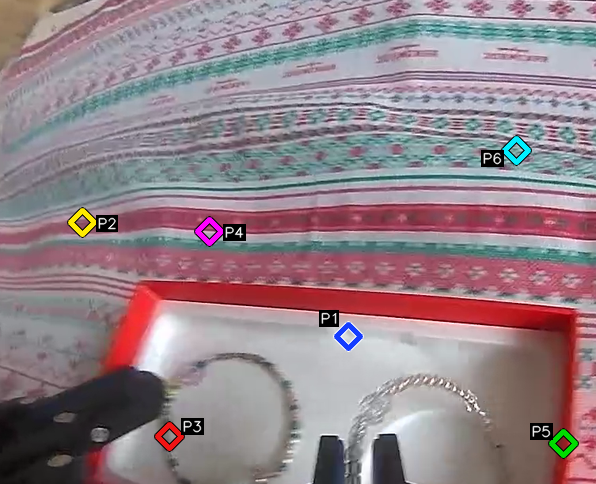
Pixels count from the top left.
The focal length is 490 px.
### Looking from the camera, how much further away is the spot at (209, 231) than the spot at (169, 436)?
99 mm.

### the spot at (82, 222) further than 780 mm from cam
No.

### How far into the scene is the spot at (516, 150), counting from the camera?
228 mm.

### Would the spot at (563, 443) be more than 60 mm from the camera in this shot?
Yes.

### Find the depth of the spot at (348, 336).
177 mm.

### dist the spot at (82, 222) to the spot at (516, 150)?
289 mm.

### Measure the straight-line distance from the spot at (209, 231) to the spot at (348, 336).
133 mm.

